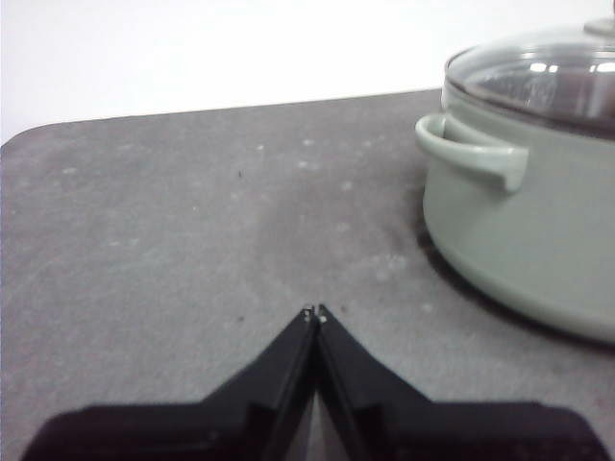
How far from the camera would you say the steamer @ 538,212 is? That's 0.240 m.
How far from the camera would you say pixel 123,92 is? That's 0.734 m.
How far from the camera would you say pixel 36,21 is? That's 0.660 m.
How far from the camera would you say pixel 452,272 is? That's 0.347 m.
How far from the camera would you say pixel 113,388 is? That's 0.267 m.
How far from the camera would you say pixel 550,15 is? That's 0.757 m.
